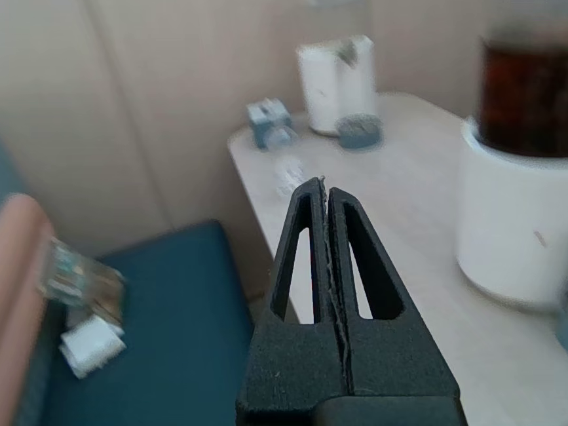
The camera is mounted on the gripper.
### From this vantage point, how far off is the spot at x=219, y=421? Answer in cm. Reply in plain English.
The range from the camera to the spot at x=219, y=421 is 87 cm.

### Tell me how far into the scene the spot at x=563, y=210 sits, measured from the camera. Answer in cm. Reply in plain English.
The camera sees the spot at x=563, y=210 at a depth of 51 cm.

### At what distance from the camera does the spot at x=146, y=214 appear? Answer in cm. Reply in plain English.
Measured from the camera, the spot at x=146, y=214 is 154 cm away.

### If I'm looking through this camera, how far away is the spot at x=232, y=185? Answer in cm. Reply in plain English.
The distance between the lens and the spot at x=232, y=185 is 159 cm.

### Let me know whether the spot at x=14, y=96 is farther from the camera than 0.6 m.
yes

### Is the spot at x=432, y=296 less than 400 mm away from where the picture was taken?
no

